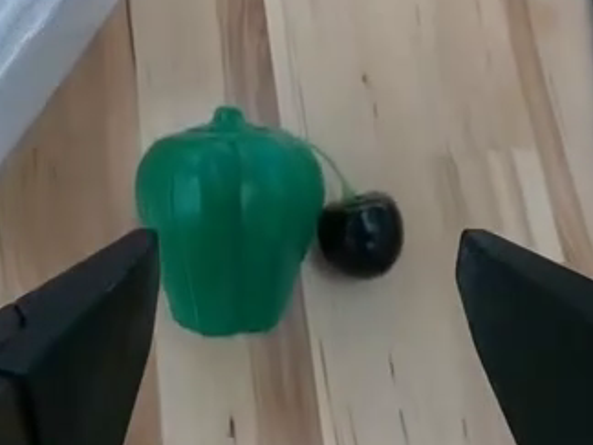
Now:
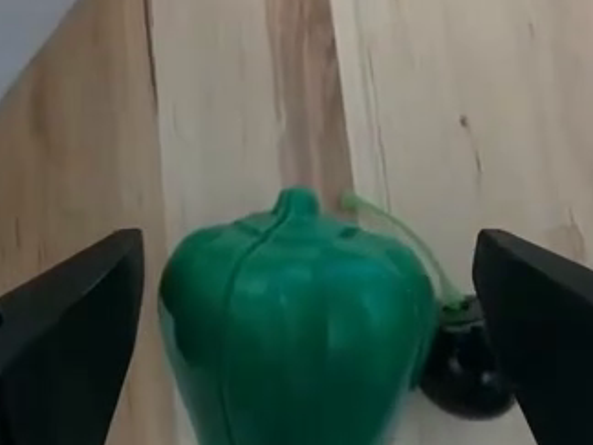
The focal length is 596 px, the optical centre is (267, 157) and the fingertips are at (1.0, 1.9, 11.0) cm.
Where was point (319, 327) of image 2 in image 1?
[236, 186]
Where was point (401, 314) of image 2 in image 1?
[293, 177]
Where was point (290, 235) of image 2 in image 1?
[218, 127]
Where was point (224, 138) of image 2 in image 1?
[185, 95]
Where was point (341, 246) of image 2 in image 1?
[253, 133]
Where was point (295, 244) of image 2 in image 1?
[221, 131]
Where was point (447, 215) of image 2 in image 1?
[353, 148]
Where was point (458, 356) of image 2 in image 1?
[349, 230]
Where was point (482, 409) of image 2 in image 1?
[371, 270]
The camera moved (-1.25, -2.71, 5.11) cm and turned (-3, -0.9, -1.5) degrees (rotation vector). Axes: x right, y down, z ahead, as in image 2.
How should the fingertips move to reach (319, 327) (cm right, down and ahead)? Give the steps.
Match in image 1: (236, 186)
Lens distortion: small
Corrected for the turn = (236, 186) rotated by (3, 0.9, 1.5) degrees = (245, 154)
Disparity in y = 154 − 327 = -173 px
Pixels from centre = 154 − 157 = -3 px
Depth = (focal length × move down − pixels from centre × move ahead) ÷ disparity = (596 × (-2.71) − (-3) × 5.11) ÷ (-173) = (-1615.16 − (-15.33)) ÷ (-173) = -1599.83 ÷ (-173) = 9.2 cm
Right of the camera = (x − centre x) × depth ÷ focal length = (319 − 267) × 9.2 ÷ 596 = 0.8 cm
Down from the camera = (y − centre y) × depth ÷ focal length = (327 − 157) × 9.2 ÷ 596 = 2.6 cm
Offset = (right, down, depth) − fingertips = (0.8, 2.6, 9.2) − (1.0, 1.9, 11.0) = (-0.2, 0.7, -1.8) cm
Is that point where the fingertips would close? yes
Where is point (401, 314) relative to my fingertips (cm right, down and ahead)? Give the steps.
Match in image 1: (293, 177)
Lens distortion: small
Corrected for the turn = (293, 177) rotated by (3, 0.9, 1.5) degrees = (302, 147)
Disparity in y = 147 − 314 = -167 px
Pixels from centre = 147 − 157 = -10 px
Depth = (focal length × move down − pixels from centre × move ahead) ÷ disparity = (596 × (-2.71) − (-10) × 5.11) ÷ (-167) = (-1615.16 − (-51.1)) ÷ (-167) = -1564.06 ÷ (-167) = 9.4 cm
Right of the camera = (x − centre x) × depth ÷ focal length = (401 − 267) × 9.4 ÷ 596 = 2.1 cm
Down from the camera = (y − centre y) × depth ÷ focal length = (314 − 157) × 9.4 ÷ 596 = 2.5 cm
Offset = (right, down, depth) − fingertips = (2.1, 2.5, 9.4) − (1.0, 1.9, 11.0) = (1.1, 0.6, -1.6) cm
Is that point where the fingertips would close? yes
